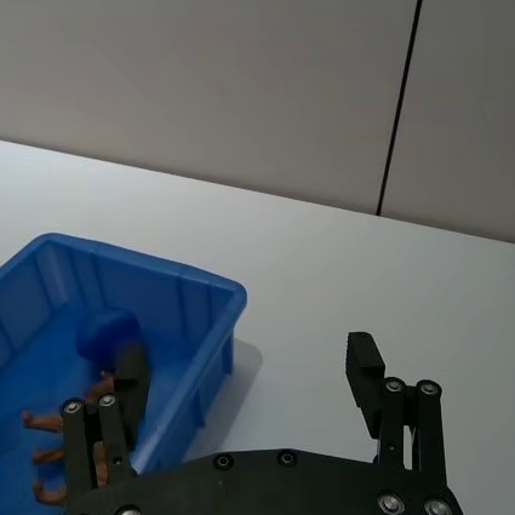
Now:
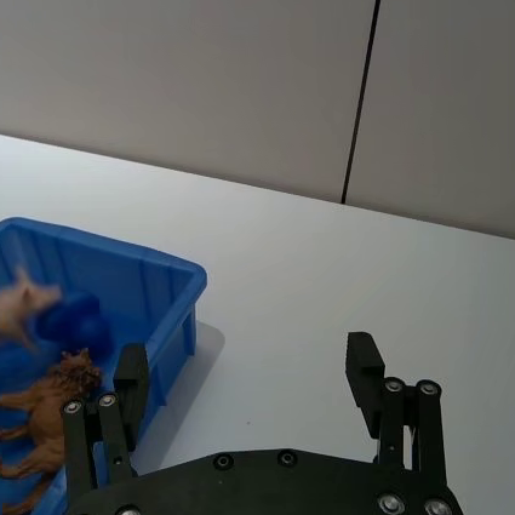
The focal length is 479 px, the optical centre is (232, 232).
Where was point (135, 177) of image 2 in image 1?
[166, 190]
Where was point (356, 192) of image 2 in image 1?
[393, 203]
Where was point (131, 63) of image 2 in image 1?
[162, 76]
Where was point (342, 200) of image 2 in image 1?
[377, 212]
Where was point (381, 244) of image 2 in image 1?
[420, 258]
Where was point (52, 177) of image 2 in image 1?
[84, 191]
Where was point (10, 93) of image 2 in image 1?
[42, 108]
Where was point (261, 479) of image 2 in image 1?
on the gripper
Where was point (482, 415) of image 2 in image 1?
out of view
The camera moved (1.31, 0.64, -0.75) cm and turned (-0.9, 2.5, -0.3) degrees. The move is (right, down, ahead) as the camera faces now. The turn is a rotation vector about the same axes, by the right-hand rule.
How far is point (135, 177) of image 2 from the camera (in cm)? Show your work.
In image 1: (166, 190)
Lens distortion: small
Corrected for the turn = (166, 190) rotated by (0.9, -2.5, 0.3) degrees = (145, 182)
Parallax in x = 145 - 135 = 10 px
Pixels from centre = 145 - 232 = -87 px
Depth = (focal length * move right - pixels from centre * move ahead) / parallax = (479 * 1.31 - (-87) * (-0.75)) / 10 = (627.49 - 65.25) / 10 = 562.24 / 10 = 56.2 cm
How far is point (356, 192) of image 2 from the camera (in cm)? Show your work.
In image 1: (393, 203)
Lens distortion: small
Corrected for the turn = (393, 203) rotated by (0.9, -2.5, 0.3) degrees = (370, 197)
Parallax in x = 370 - 356 = 14 px
Pixels from centre = 370 - 232 = 138 px
Depth = (focal length * move right - pixels from centre * move ahead) / parallax = (479 * 1.31 - 138 * (-0.75)) / 14 = (627.49 - (-103.5)) / 14 = 730.99 / 14 = 52.2 cm
